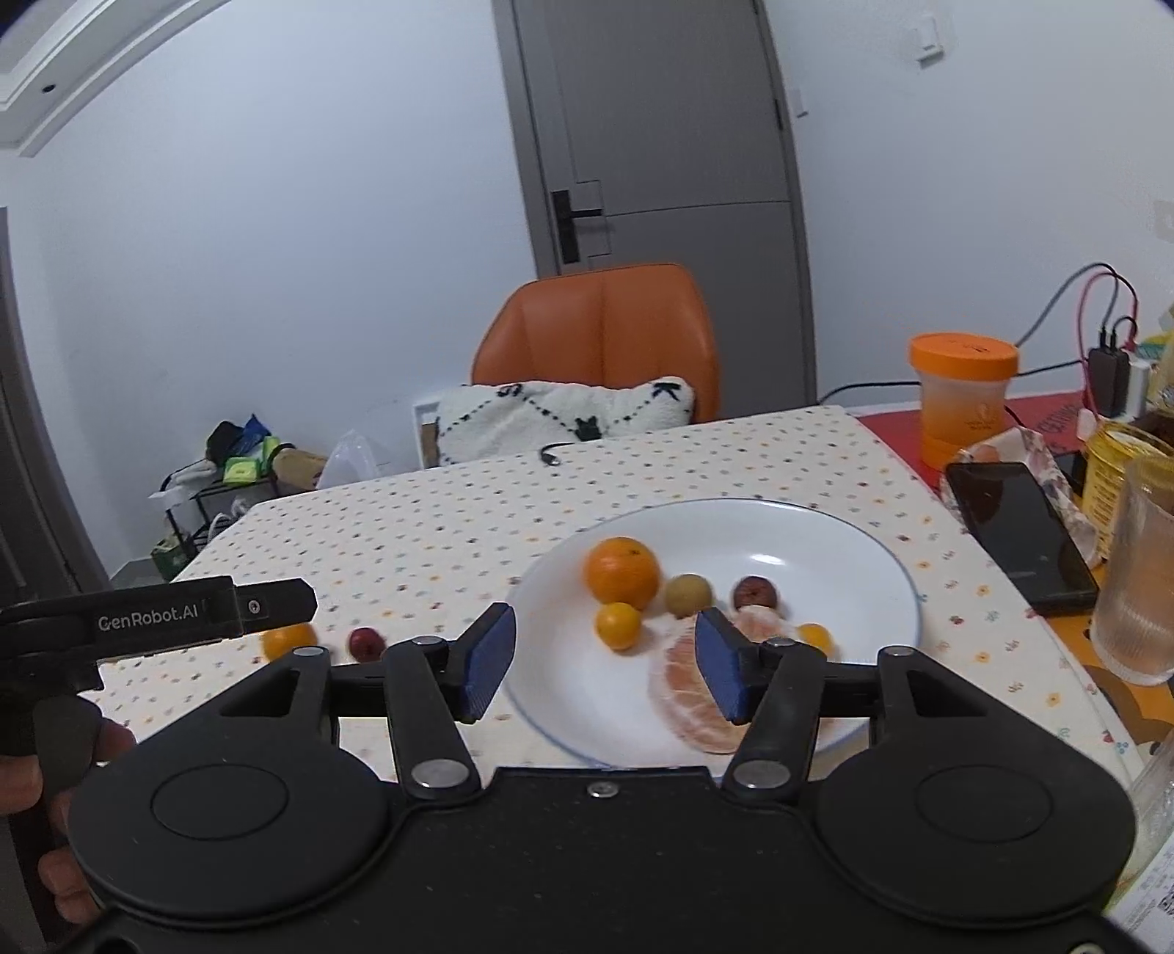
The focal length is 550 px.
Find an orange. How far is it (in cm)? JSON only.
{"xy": [621, 571], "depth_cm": 29.4}
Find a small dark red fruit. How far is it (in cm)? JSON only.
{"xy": [365, 643], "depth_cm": 29.5}
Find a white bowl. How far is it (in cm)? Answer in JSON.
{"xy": [585, 693], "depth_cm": 25.6}
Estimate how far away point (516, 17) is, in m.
1.257
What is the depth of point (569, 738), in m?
0.197
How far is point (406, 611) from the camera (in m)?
0.351
